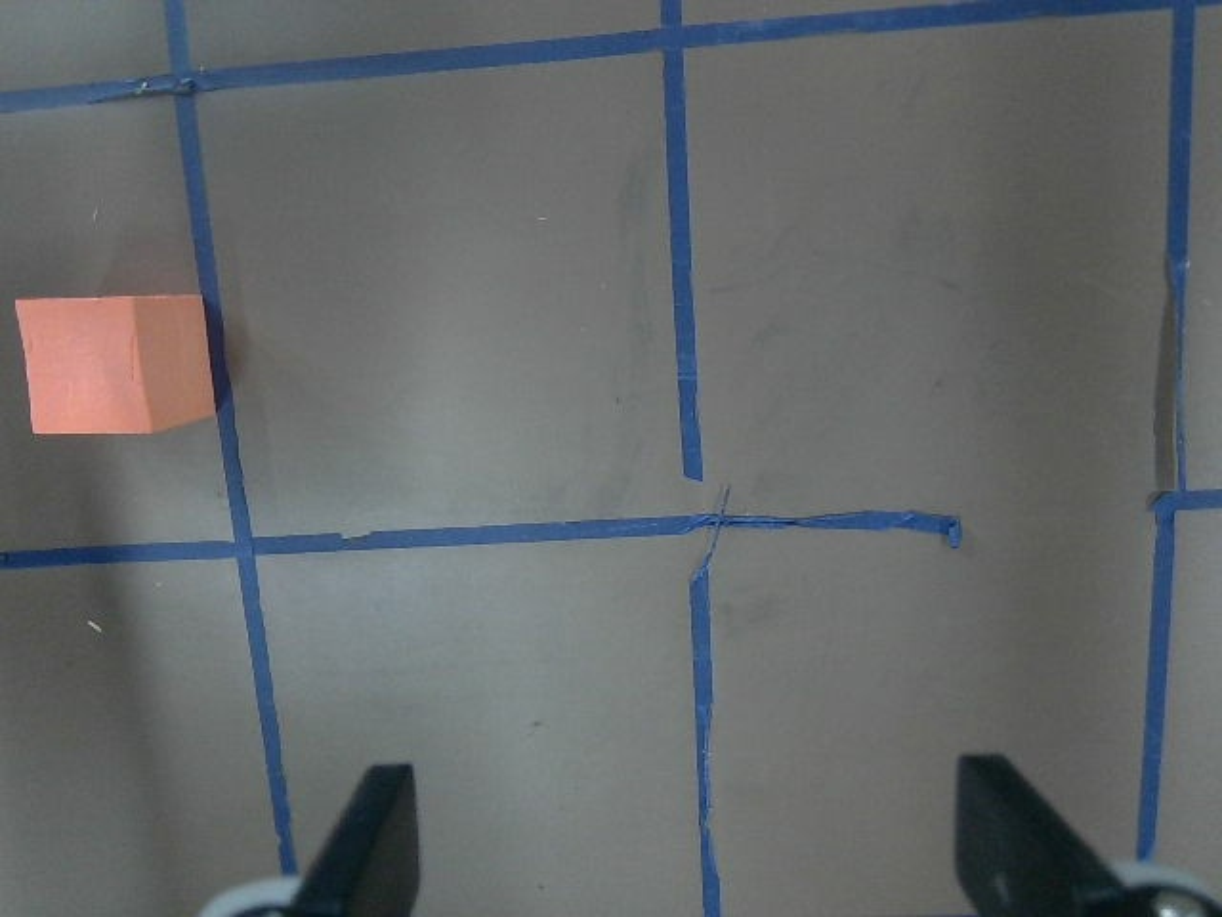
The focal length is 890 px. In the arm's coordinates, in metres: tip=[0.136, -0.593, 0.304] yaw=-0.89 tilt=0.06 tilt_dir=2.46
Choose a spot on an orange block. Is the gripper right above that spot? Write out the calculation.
Orange block: pixel (117, 363)
Spot straight below the gripper: (675, 504)
Offset right in the picture ≈ -0.252 m
Offset up in the picture ≈ 0.081 m
Picture right, in the arm's axes = (cos(yaw), sin(yaw)) = (cos(-0.89), sin(-0.89)) = (0.629, -0.777)
Picture up, in the arm's axes = (-sin(yaw), cos(yaw)) = (0.777, 0.629)
Move = offset right * picture right + offset up * picture up = -0.252 * (0.629, -0.777) + 0.081 * (0.777, 0.629) = (-0.096, 0.247) m
Target = tip + move = (0.136, -0.593) + (-0.096, 0.247) = (0.040, -0.346) m
Length of the move = sqrt((-0.096)^2 + 0.247^2) = 0.265 m
Lined up (within 0.02 m)? 0.265 >= 0.02, so no
